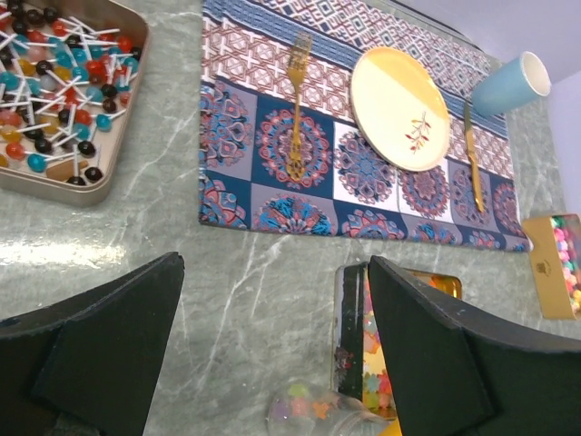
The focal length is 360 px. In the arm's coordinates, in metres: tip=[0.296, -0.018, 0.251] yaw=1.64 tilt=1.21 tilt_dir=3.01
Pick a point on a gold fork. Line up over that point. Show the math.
Gold fork: at (301, 49)
Going straight down, the gripper lands at: (171, 296)
Offset right in the image ≈ 0.137 m
Offset up in the image ≈ 0.344 m
Image right, in the arm's axes = (cos(yaw), sin(yaw)) = (cos(1.64), sin(1.64)) = (-0.069, 0.998)
Image up, in the arm's axes = (-sin(yaw), cos(yaw)) = (-0.998, -0.069)
Move = offset right × image right + offset up × image up = 0.137 × (-0.069, 0.998) + 0.344 × (-0.998, -0.069) = (-0.353, 0.113) m
Target = tip + move = (0.296, -0.018) + (-0.353, 0.113) = (-0.057, 0.095) m
Distance to move = √((-0.353)² + 0.113²) = 0.371 m
Lined up before the move (within 0.02 m)? 0.371 ≥ 0.02, so no
